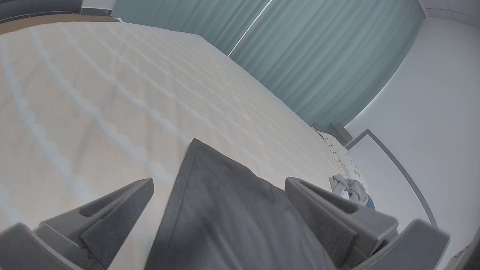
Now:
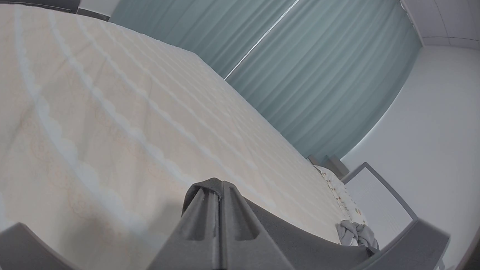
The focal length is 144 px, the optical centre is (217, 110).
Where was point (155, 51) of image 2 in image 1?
[168, 41]
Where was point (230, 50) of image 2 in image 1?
[231, 28]
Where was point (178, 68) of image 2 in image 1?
[187, 52]
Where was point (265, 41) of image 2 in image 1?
[264, 16]
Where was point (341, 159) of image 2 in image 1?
[345, 127]
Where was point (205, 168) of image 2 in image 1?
[213, 116]
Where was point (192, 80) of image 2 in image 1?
[200, 61]
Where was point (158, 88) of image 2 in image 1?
[177, 70]
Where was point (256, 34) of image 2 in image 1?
[254, 10]
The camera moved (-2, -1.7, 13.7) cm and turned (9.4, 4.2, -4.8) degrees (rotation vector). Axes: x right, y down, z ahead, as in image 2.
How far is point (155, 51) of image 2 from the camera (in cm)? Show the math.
Same point in image 1: (168, 41)
Lens distortion: too large to triangulate
Depth by eye ≈ 44.8 cm
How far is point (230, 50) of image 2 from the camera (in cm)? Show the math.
Same point in image 1: (231, 28)
Lens distortion: too large to triangulate
Depth by eye ≈ 127.1 cm
